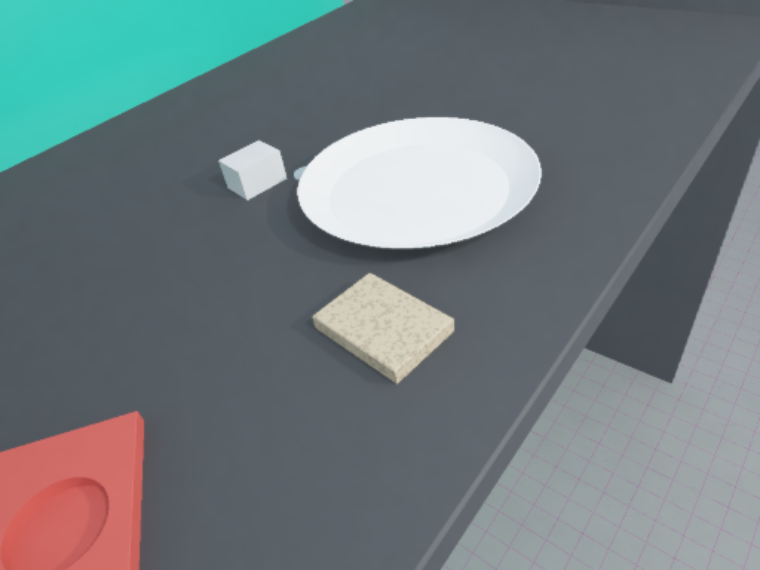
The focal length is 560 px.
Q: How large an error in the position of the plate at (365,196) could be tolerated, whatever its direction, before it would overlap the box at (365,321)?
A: 2 centimeters
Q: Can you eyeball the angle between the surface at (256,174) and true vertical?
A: 1 degree
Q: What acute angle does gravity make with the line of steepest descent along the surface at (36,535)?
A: 90 degrees
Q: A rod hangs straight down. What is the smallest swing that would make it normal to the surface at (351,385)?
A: 0 degrees
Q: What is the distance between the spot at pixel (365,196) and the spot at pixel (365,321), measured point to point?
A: 15 centimeters
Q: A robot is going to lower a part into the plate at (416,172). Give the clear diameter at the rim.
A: 19 centimeters
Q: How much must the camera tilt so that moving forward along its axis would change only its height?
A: 48 degrees
